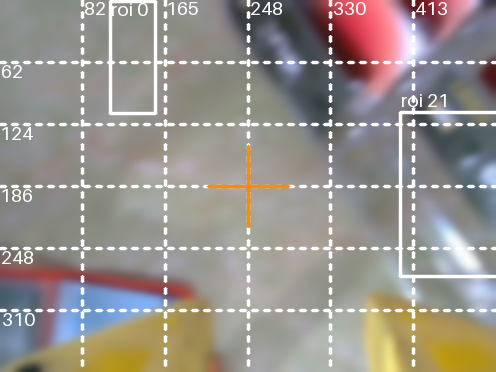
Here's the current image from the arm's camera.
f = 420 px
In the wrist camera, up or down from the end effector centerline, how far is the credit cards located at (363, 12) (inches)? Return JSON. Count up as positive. {"up_in": 2.2}
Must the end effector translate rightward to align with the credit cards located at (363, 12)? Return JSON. {"estimate": true}
